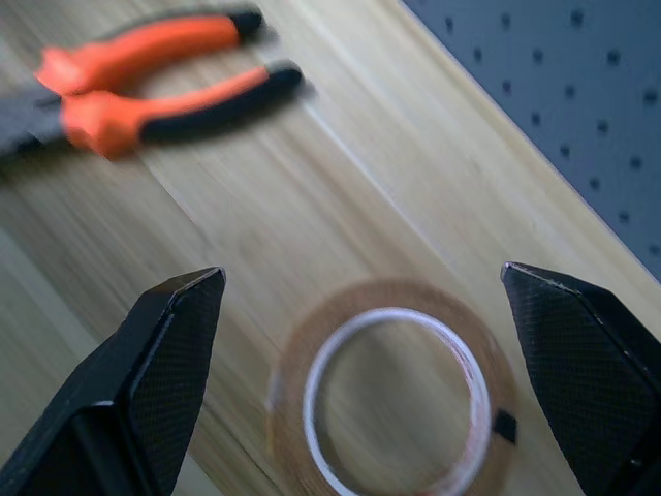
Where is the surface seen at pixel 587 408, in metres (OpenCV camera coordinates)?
(0.045, 0.028, 0.070)

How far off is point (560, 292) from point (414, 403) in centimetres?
10.5

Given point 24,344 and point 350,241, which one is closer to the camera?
point 24,344

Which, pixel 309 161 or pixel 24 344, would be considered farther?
pixel 309 161

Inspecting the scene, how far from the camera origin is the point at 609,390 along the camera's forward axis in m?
0.07

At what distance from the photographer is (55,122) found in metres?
0.15

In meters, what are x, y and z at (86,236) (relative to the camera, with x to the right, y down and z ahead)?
(-0.095, -0.004, 0.159)

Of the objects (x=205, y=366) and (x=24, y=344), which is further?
(x=24, y=344)

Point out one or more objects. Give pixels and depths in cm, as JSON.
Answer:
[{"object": "yellow tape", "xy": [391, 395], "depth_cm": 16.6}]

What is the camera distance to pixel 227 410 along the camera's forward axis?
152mm

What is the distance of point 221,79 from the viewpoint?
0.630 feet

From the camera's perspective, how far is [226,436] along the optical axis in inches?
5.89

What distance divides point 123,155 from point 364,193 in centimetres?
10.7

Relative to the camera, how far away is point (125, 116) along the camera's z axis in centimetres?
15.8

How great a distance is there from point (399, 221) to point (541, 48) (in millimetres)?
111

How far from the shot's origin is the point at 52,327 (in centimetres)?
14.8

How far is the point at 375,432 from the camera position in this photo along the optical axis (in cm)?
16.0

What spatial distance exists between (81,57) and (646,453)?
0.21 meters
